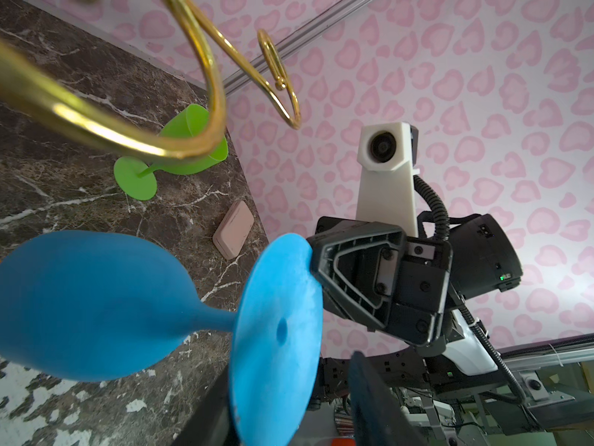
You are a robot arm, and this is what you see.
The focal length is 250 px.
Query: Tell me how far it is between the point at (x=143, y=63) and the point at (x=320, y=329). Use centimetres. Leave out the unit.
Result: 64.2
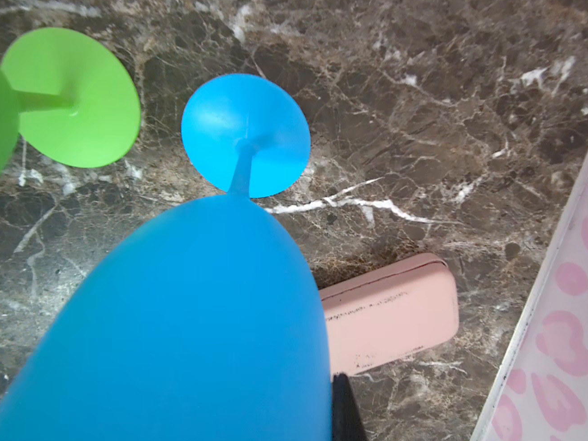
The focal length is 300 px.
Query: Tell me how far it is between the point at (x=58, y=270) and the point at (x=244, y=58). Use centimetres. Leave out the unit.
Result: 19.2
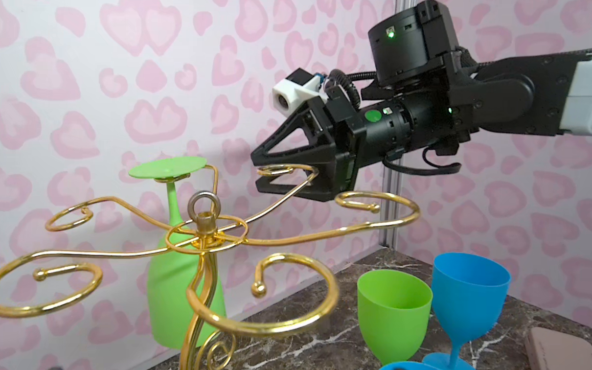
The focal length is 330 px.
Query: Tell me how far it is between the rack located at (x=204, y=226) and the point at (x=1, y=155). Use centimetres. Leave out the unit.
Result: 34.3
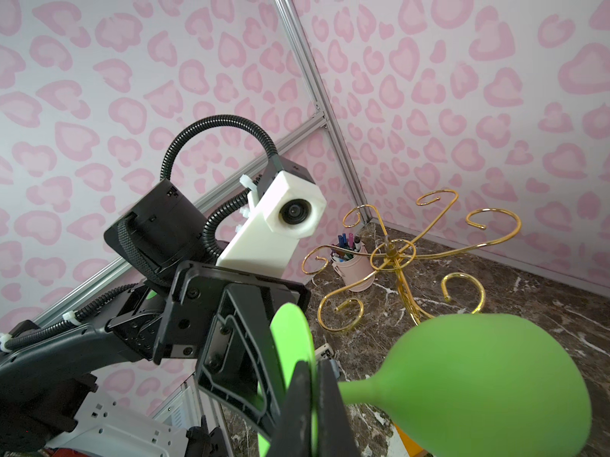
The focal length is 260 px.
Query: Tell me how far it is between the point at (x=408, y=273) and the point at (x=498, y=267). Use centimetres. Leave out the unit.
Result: 20.2
